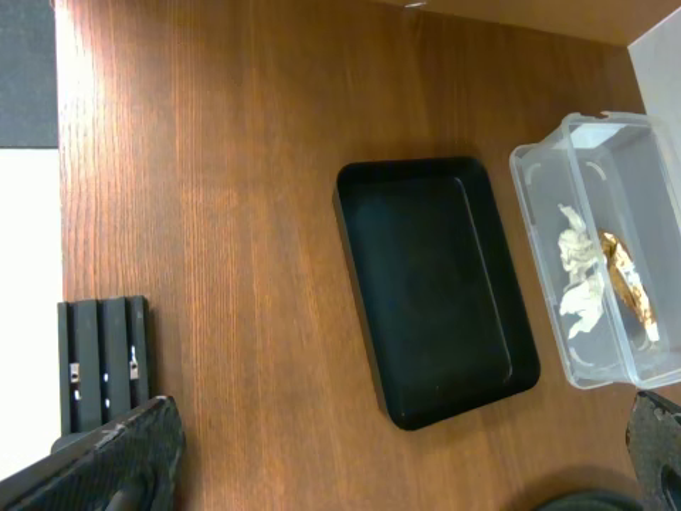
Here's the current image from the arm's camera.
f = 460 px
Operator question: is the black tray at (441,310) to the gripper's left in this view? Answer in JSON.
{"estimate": false}
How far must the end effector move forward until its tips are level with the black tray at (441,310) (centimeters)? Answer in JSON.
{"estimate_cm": 36.4}
